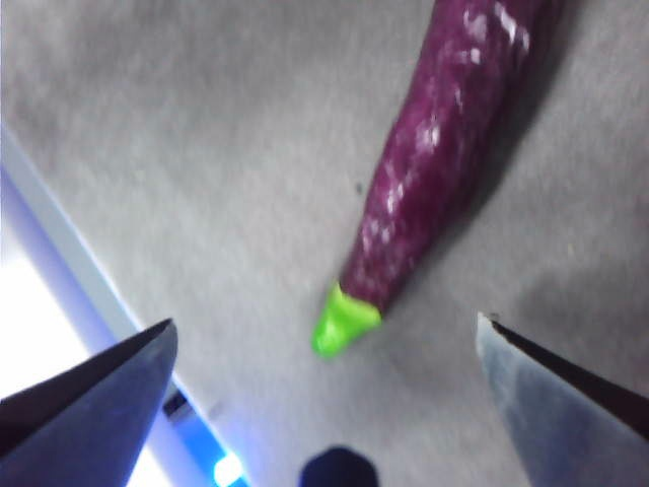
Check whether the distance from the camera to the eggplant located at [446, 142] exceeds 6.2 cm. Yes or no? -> yes
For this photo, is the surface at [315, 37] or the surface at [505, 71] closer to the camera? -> the surface at [505, 71]
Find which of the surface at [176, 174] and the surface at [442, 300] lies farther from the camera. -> the surface at [176, 174]
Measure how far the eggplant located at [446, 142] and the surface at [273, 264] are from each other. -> roughly 8.5 cm
